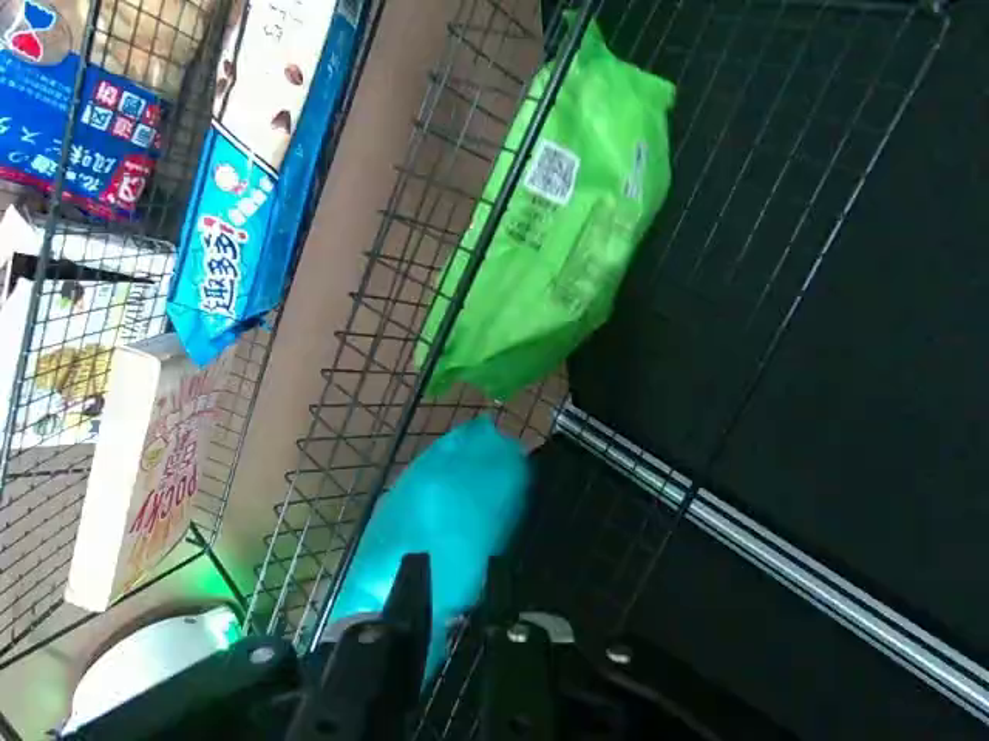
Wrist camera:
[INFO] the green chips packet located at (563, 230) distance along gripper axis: 1.6 inches
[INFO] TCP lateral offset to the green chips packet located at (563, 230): 1.1 inches to the right
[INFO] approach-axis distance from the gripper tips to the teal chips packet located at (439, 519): 2.7 inches
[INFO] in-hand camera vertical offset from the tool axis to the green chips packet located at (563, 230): 3.7 inches up
